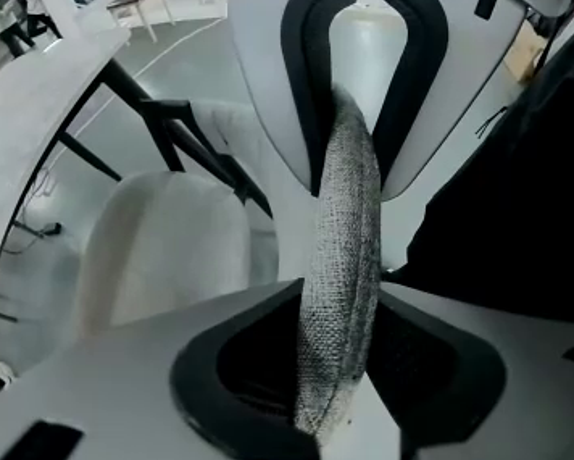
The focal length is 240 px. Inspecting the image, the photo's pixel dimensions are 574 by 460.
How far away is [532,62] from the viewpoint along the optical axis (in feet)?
2.601

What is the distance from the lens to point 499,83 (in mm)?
1065

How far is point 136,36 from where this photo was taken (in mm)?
1680

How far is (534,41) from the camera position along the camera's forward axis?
2.374 ft

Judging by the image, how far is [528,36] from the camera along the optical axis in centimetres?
75.0
